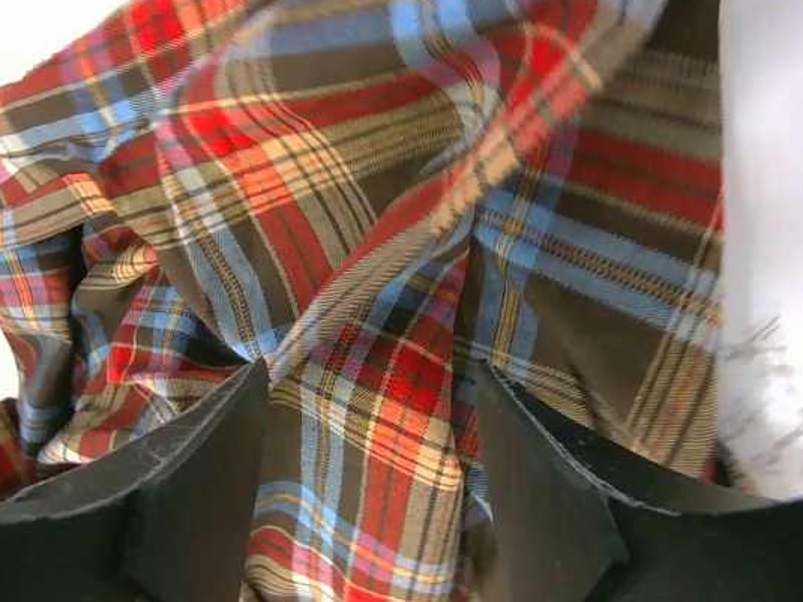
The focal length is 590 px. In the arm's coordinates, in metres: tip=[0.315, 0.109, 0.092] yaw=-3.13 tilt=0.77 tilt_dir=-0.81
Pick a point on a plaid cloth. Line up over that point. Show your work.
Plaid cloth: at (383, 161)
Where the gripper would land: (483, 297)
Offset right in the image ≈ -0.030 m
Offset up in the image ≈ 0.046 m
Image right, in the arm's axes = (cos(yaw), sin(yaw)) = (cos(-3.13), sin(-3.13)) = (-1.000, -0.012)
Image up, in the arm's axes = (-sin(yaw), cos(yaw)) = (0.012, -1.000)
Move = offset right × image right + offset up × image up = -0.030 × (-1.000, -0.012) + 0.046 × (0.012, -1.000) = (0.031, -0.046) m
New position = tip + move = (0.315, 0.109) + (0.031, -0.046) = (0.346, 0.063) m
Distance to move = √(0.031² + (-0.046)²) = 0.055 m
Already lined up (within 0.02 m)? 0.055 ≥ 0.02, so no
